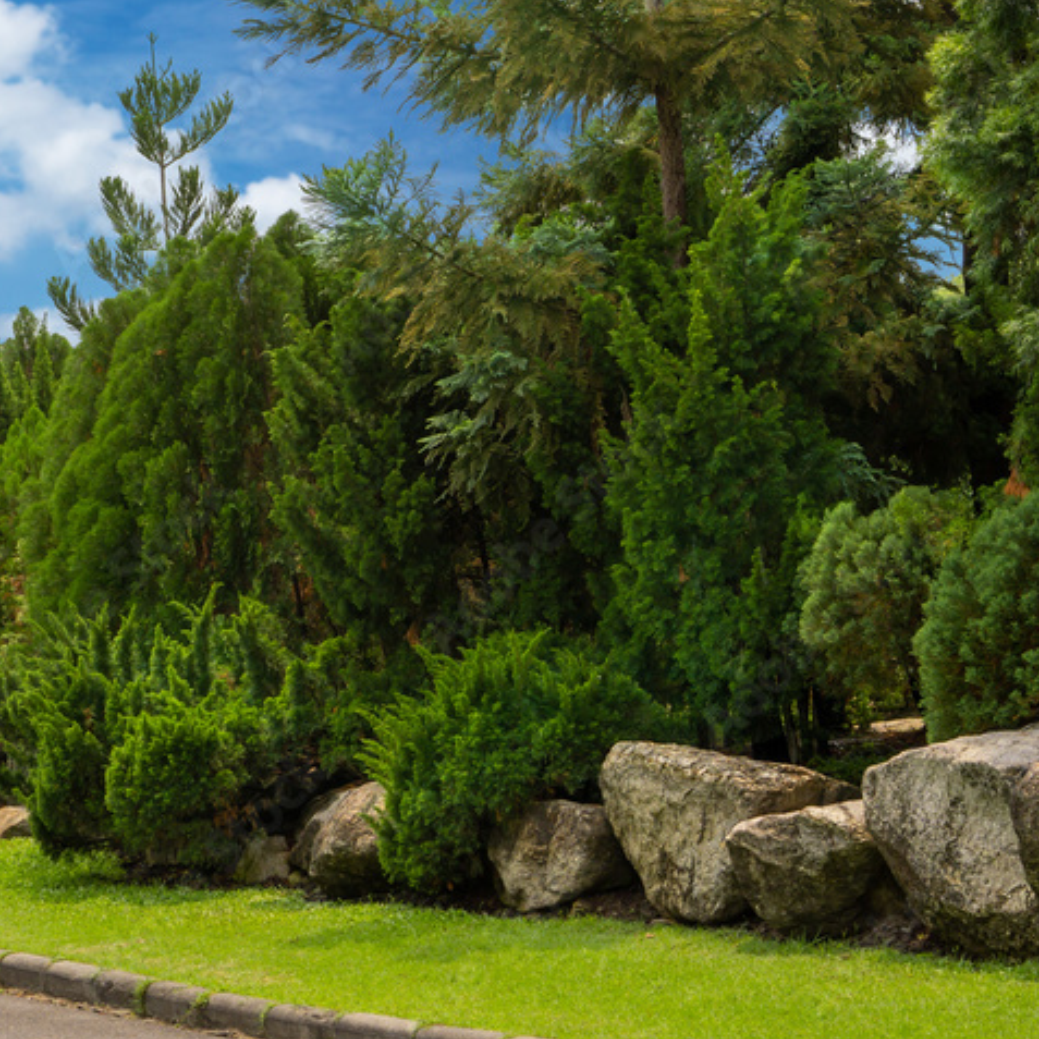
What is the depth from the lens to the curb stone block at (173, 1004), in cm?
837.5
